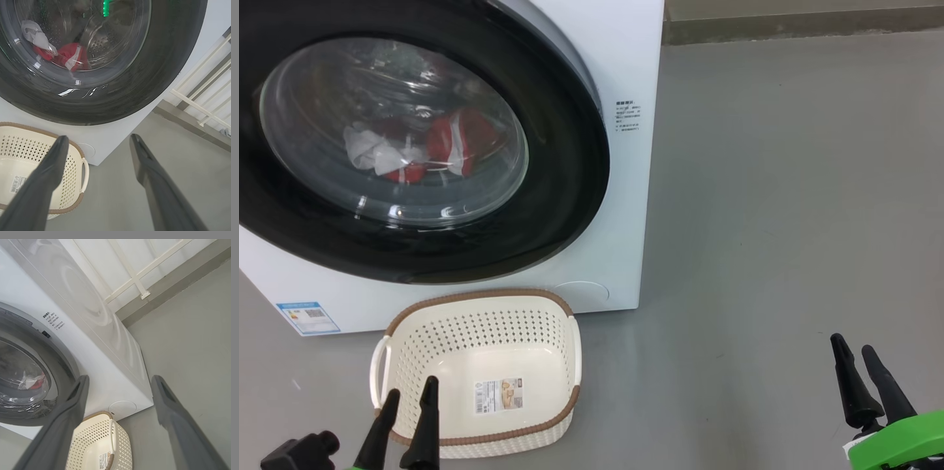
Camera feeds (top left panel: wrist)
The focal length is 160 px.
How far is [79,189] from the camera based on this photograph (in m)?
0.41

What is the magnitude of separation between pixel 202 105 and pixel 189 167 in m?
0.71

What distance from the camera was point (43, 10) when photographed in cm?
35.0

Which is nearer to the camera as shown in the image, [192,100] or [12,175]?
[12,175]

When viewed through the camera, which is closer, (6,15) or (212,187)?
(6,15)

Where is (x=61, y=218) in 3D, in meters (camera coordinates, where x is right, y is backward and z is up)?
(-0.158, -0.444, -0.304)

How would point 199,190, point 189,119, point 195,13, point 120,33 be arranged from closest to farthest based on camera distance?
point 195,13 → point 120,33 → point 199,190 → point 189,119

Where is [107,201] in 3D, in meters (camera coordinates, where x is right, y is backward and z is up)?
(-0.030, -0.563, -0.311)

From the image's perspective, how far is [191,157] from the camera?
1.17 metres

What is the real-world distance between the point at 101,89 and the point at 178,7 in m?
0.22

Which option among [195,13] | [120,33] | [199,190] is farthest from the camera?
[199,190]

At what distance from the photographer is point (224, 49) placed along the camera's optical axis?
125.6cm

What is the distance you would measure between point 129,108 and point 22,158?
0.39 metres

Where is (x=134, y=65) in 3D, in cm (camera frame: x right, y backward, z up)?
(4.0, -34.0, 10.9)

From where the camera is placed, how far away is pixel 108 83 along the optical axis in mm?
373

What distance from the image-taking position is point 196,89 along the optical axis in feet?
4.89

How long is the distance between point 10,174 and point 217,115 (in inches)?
68.41

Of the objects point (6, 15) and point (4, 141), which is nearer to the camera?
point (6, 15)

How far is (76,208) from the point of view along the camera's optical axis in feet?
1.59

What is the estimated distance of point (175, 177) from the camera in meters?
0.90

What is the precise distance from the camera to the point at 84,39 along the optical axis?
40.1cm

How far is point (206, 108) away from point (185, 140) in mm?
459

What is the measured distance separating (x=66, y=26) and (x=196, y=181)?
3.529ft
